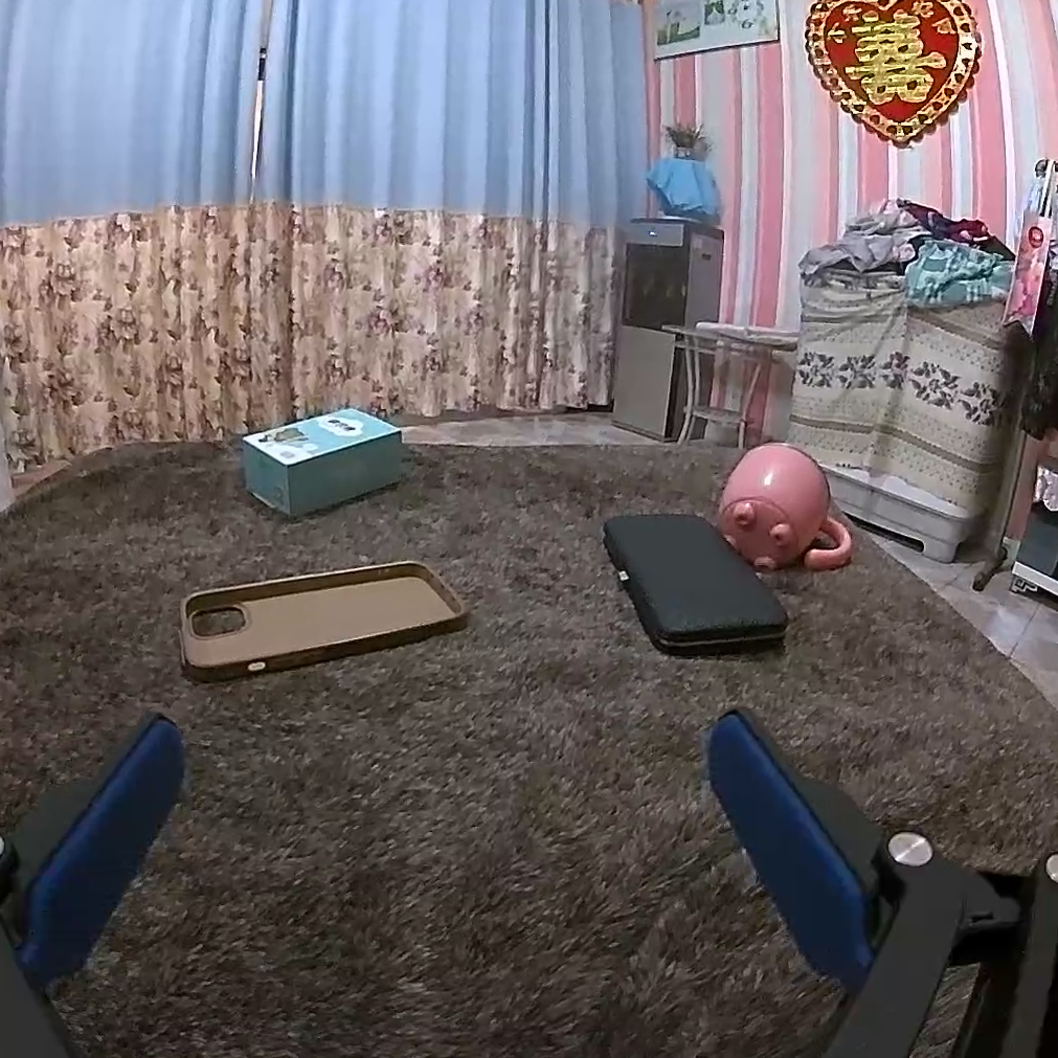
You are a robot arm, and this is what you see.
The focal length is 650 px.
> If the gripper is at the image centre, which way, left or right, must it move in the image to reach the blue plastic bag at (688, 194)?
right
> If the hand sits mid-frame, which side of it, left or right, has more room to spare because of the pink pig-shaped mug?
left
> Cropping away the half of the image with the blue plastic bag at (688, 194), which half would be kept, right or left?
left
